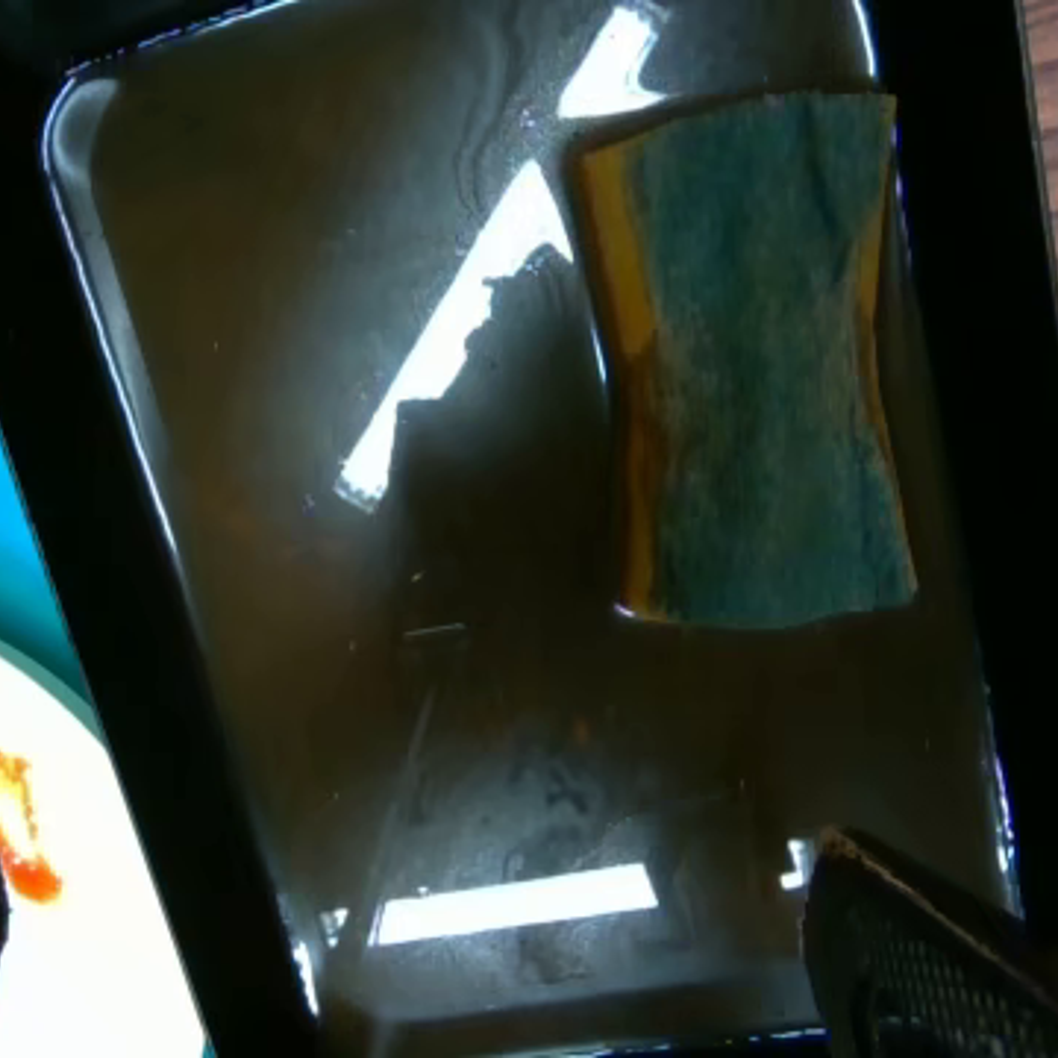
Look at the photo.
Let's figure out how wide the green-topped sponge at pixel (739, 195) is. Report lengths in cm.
4.7 centimetres
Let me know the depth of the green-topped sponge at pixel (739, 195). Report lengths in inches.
6.5 inches
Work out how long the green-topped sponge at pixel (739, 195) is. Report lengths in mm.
93 millimetres
